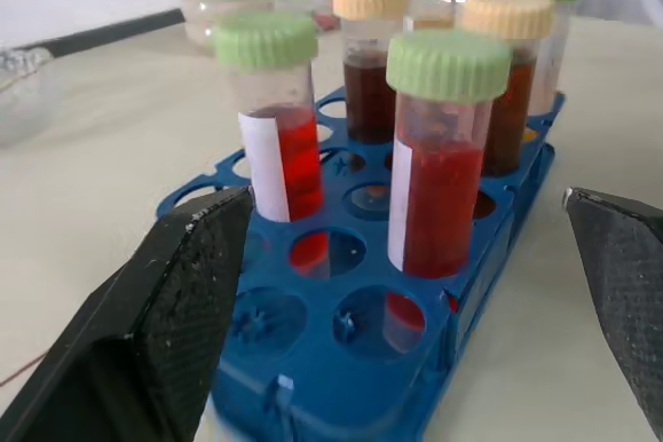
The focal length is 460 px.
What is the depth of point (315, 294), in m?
0.15
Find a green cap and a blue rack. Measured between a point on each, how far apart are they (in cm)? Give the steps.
Green cap: pixel (433, 64), depth ≈ 12.0 cm
Blue rack: pixel (314, 368), depth ≈ 12.6 cm
Offset in the image plane ≈ 8.9 cm
Depth offset = 12.6 - 12.0 = 0.6 cm
Straight-line distance = √(offset in the image plane² + depth offset²) = √(8.9² + 0.6²) = 8.9 cm
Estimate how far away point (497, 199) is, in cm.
18.8
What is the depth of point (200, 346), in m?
0.07
